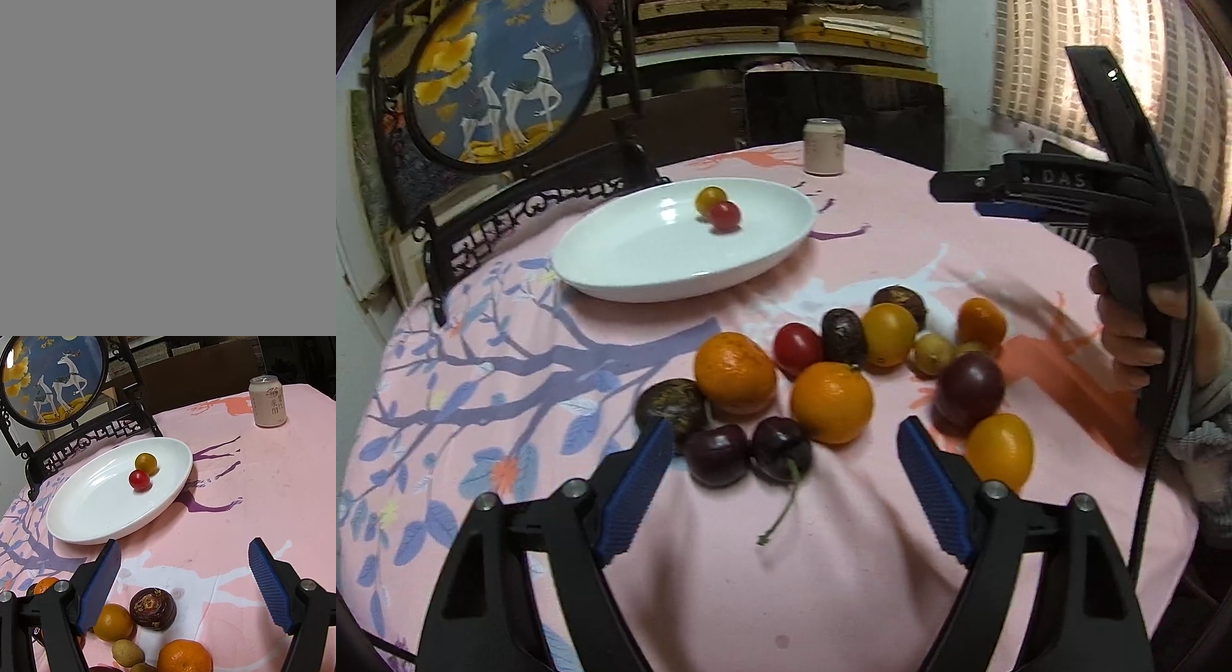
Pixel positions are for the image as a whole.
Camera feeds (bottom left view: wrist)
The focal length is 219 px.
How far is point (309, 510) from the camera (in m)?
0.204
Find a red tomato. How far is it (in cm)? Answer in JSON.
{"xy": [140, 480], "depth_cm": 31.1}
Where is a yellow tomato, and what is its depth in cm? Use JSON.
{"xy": [146, 462], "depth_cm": 33.7}
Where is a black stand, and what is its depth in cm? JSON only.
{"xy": [53, 371], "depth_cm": 40.5}
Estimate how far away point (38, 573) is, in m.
0.249
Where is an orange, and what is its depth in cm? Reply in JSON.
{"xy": [185, 663], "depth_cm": 10.9}
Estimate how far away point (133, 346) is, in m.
1.028
